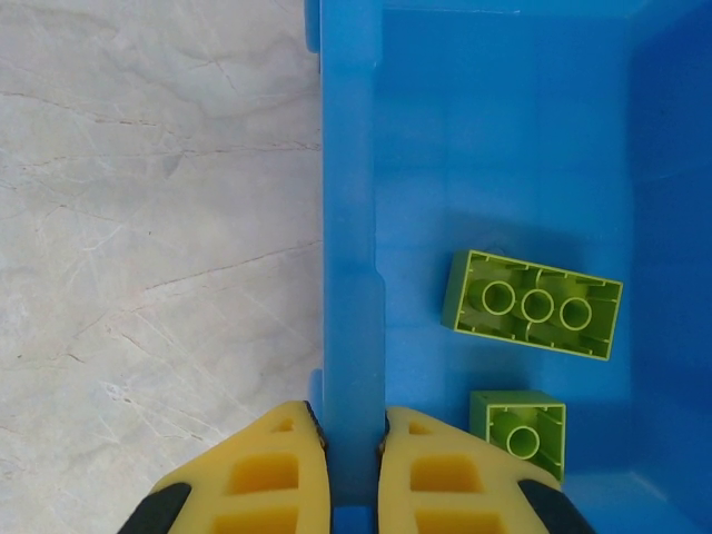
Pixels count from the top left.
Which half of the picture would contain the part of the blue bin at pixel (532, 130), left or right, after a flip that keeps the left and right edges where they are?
Right
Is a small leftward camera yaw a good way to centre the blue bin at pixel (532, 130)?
No
